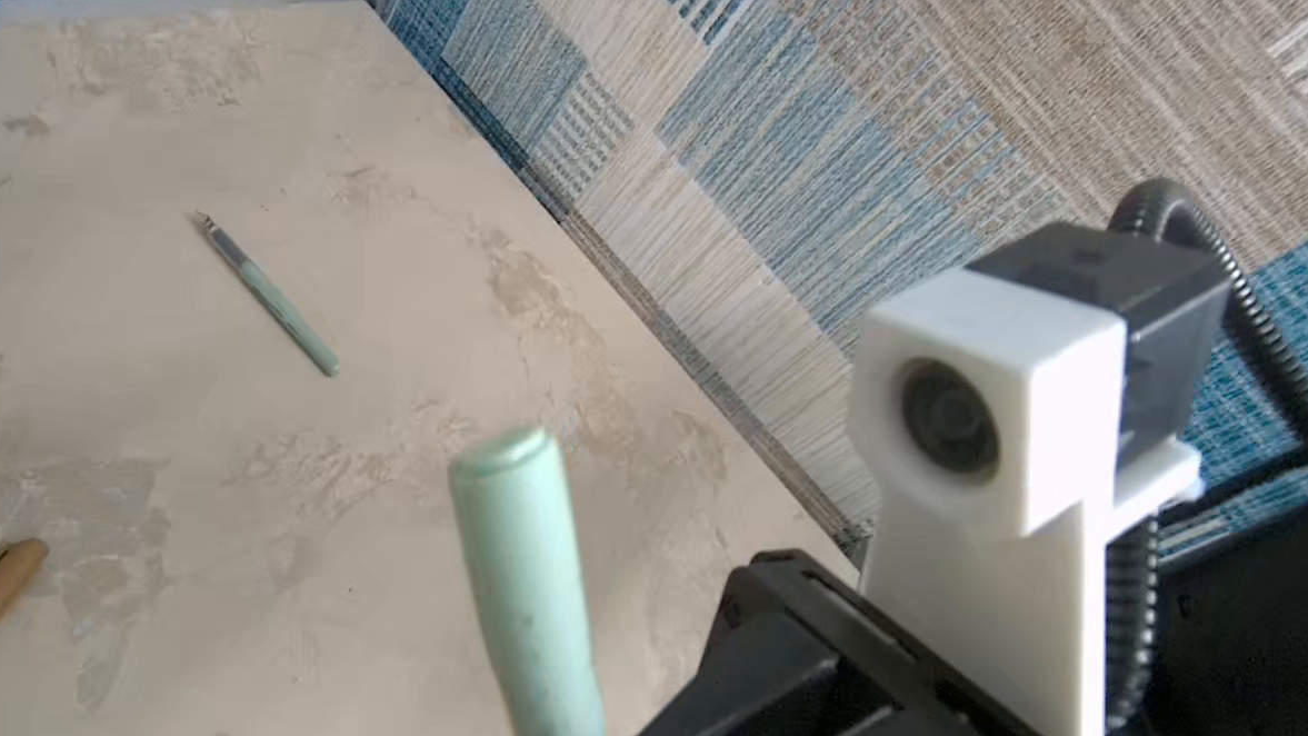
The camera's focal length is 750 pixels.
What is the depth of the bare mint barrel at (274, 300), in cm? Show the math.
Physical span ≈ 12.8 cm
Edges: (196, 213), (337, 370)
Apparent span = √((337 - 196)² + (370 - 213)²) = 211 px
Distance from the camera = focal length × physical span / apparent span = 750 × 12.8 / 211 = 45.5 cm
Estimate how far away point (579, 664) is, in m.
0.097
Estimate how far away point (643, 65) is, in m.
0.680
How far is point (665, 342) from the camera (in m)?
0.755
